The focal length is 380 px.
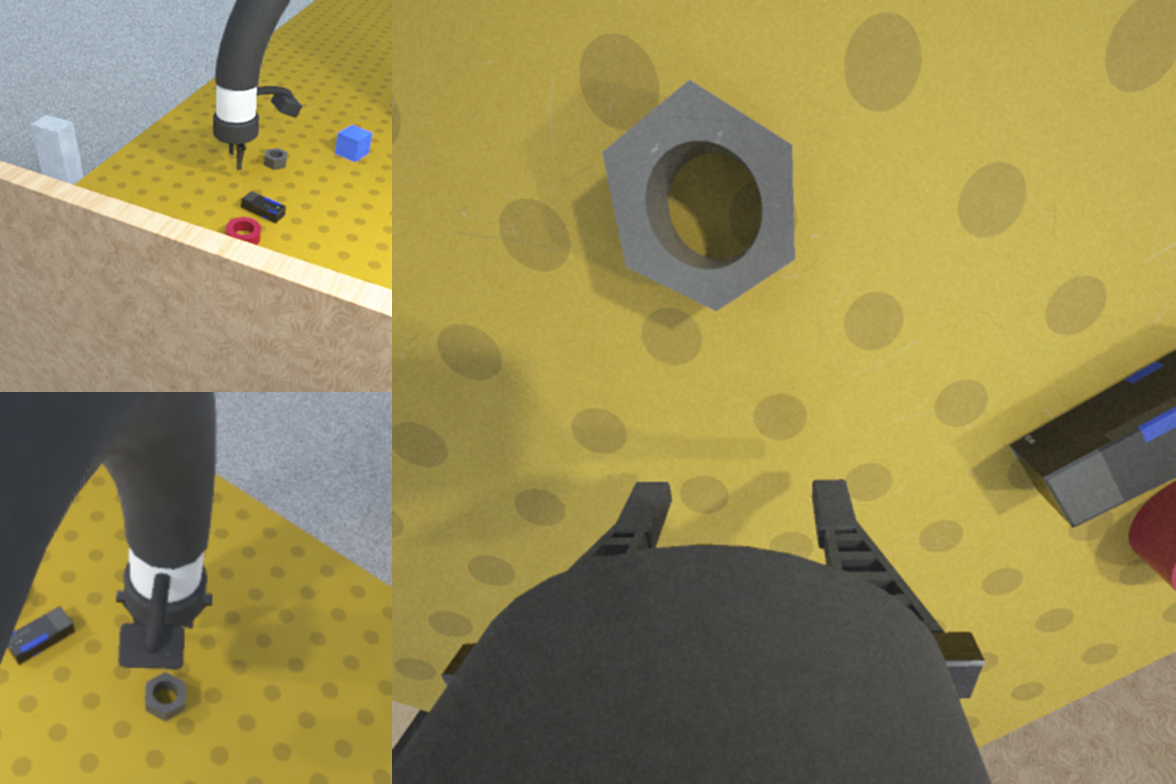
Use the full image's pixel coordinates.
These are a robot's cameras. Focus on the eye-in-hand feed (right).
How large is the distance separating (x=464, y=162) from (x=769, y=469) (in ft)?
0.40

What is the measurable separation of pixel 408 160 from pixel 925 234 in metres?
0.13

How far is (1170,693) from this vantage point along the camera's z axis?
32.5cm

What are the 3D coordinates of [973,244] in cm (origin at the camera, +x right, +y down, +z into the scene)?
(5.3, -4.1, 10.6)

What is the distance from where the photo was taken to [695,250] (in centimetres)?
10.5

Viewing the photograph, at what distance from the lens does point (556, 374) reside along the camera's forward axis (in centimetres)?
11.9

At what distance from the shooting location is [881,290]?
111 mm

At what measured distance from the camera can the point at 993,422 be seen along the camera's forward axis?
132 mm

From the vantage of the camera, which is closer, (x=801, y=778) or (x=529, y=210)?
(x=801, y=778)

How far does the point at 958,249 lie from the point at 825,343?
0.04 metres

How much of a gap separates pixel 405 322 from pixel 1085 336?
0.20 meters

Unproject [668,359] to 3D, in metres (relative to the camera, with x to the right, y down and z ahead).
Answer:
(-0.036, -0.010, 0.118)

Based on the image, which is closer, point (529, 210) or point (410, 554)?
point (529, 210)

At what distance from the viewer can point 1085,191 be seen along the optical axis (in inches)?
3.98

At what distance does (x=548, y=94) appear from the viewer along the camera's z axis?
0.09m

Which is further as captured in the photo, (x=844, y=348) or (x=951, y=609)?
(x=951, y=609)

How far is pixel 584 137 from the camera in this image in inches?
3.64
